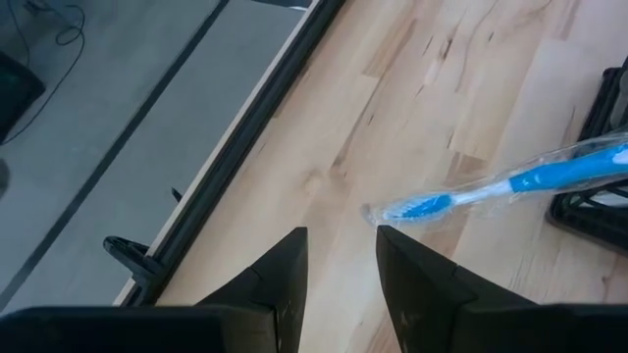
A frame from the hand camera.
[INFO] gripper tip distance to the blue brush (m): 0.138
